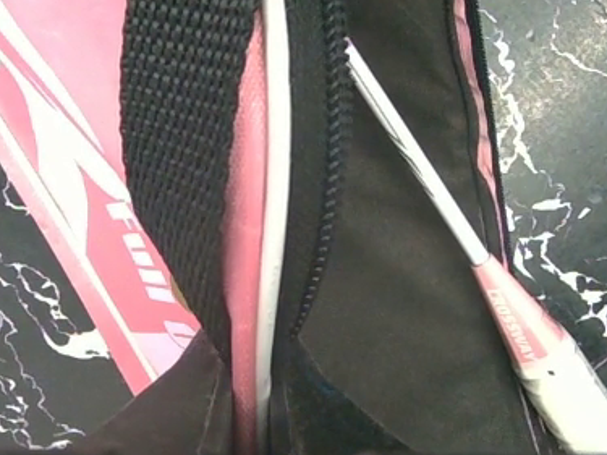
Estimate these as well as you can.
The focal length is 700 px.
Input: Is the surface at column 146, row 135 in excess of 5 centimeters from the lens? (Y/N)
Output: Y
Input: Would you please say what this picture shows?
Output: It shows a close-up of a pink and black bag with a pink and white racket handle lying on its black fabric, on a dark marbled surface.
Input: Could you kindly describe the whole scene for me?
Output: A pink, white and black fabric bag lies on a black surface with white marble-like veins. Black woven webbing and a pink edge with white piping run down the middle, and a racket's shaft and pink and white handle rest on the black fabric to the right. Dark gripper fingers are partly visible at the bottom edge.
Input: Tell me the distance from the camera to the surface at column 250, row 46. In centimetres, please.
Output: 9.7
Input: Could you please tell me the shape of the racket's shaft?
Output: It is a long, thin, straight rod.
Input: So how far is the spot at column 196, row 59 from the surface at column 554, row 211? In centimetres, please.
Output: 26.1
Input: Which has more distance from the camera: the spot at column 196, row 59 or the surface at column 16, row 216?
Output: surface at column 16, row 216
